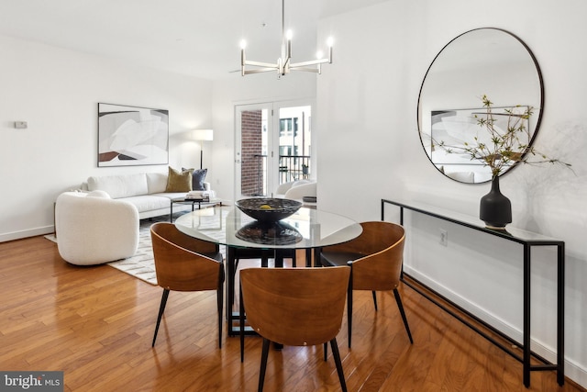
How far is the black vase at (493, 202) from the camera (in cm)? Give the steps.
Edge pixels: (496, 175), (496, 229)
Physical size: about 31.1 cm
Size in pixels = 229 - 175 = 54 px
Focal length: about 340 px
Depth = focal length * physical size / size in pixels = 340 * 31.1 / 54 = 195.8 cm
